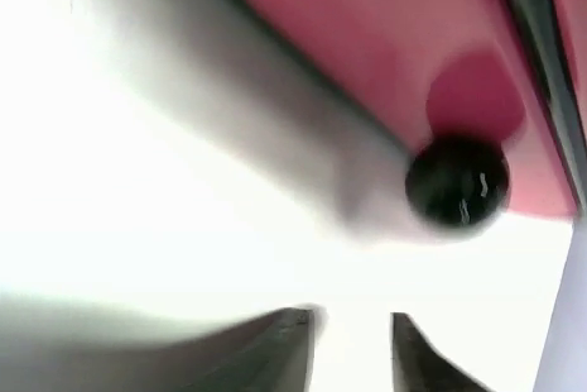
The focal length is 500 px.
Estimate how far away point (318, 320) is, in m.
0.162
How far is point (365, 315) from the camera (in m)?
0.190
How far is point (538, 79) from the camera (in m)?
0.105
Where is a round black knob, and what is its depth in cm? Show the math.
Pixel: (457, 178)
Edge pixels: (405, 182), (509, 182)
Size in pixels = 509 - 405 = 104 px
Physical size ≈ 3.0 cm
Distance = focal length × physical size / size in pixels = 500 × 3.0 / 104 = 14.4 cm
